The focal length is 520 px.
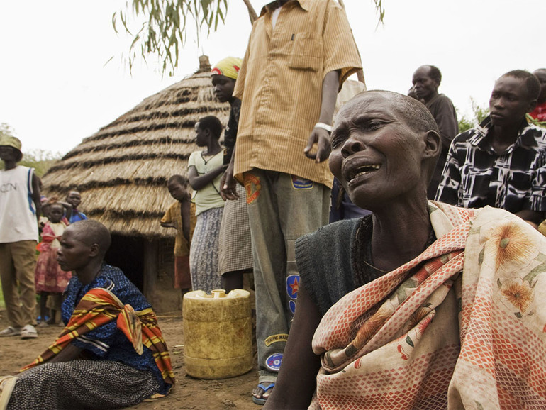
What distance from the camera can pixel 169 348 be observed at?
4375mm

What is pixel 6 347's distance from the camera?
4668 millimetres

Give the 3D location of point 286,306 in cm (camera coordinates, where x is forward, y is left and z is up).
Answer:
(281, -7, -55)

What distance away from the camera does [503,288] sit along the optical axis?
1.09 metres

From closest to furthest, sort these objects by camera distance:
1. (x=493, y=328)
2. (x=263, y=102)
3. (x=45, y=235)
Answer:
(x=493, y=328) → (x=263, y=102) → (x=45, y=235)

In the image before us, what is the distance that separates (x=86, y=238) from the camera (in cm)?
310

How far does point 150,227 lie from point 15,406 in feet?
16.0

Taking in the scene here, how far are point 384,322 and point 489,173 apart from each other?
1.85 m

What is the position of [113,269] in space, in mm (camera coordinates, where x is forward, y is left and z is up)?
(3133, 968, -388)

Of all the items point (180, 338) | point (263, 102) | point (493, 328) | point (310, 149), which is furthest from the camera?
point (180, 338)

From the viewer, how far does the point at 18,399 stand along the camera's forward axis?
2.56m

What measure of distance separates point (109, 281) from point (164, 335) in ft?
7.54

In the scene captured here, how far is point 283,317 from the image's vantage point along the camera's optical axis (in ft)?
8.96

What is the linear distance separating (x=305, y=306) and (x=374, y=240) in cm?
26

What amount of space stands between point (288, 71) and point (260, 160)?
1.73 feet

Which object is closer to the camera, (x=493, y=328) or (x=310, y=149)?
(x=493, y=328)

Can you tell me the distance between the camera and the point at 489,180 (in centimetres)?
272

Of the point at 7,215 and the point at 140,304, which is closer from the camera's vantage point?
the point at 140,304

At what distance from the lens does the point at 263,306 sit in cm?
275

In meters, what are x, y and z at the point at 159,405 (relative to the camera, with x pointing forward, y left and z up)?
(2.85, 0.63, -1.10)

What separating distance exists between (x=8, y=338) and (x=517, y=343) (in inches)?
207

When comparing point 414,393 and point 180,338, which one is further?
point 180,338

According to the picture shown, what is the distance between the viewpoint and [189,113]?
9.08 metres
